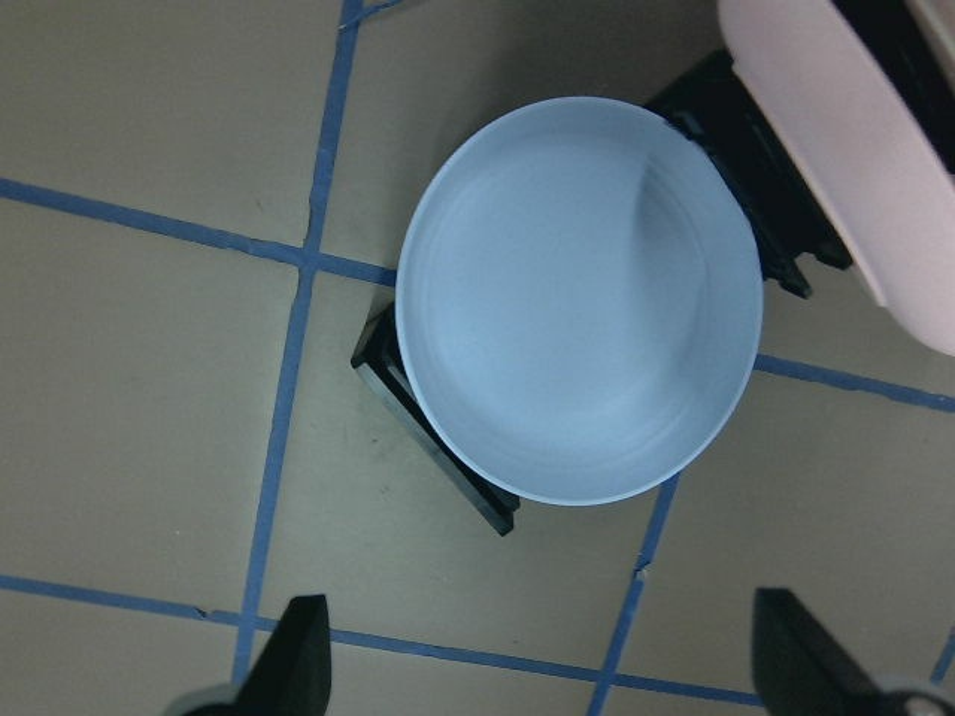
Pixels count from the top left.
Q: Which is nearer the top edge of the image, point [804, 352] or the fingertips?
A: point [804, 352]
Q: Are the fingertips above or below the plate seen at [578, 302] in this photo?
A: below
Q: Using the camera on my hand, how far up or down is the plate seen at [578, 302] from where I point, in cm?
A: up 6.4 centimeters
